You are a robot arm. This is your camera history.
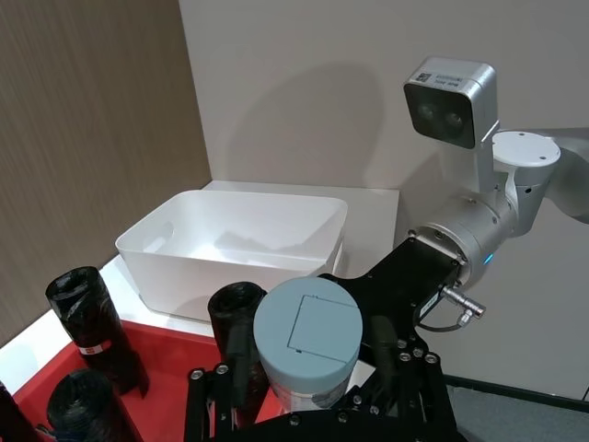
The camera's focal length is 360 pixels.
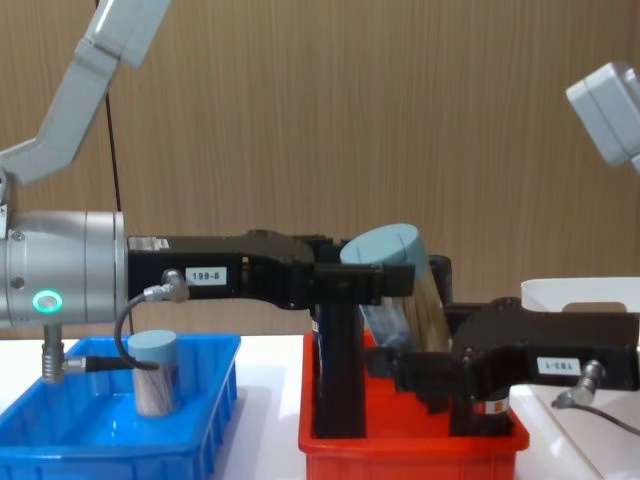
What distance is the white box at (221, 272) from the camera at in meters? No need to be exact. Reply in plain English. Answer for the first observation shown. Measured from the camera, the white box at (221, 272) is 0.44 m away.
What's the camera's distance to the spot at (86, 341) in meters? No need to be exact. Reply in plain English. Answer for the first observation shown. The spot at (86, 341) has a depth from the camera of 0.34 m.
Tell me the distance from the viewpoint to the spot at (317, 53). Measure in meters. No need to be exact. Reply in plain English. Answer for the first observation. The camera is separated from the spot at (317, 53) by 0.74 m.
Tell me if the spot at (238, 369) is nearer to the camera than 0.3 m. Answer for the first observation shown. Yes.
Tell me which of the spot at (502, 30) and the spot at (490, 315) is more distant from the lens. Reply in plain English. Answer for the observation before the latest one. When the spot at (502, 30) and the spot at (490, 315) are compared by camera distance, the farther is the spot at (490, 315).
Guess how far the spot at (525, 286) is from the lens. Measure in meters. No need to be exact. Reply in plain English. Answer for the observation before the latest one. The range from the camera to the spot at (525, 286) is 0.86 m.
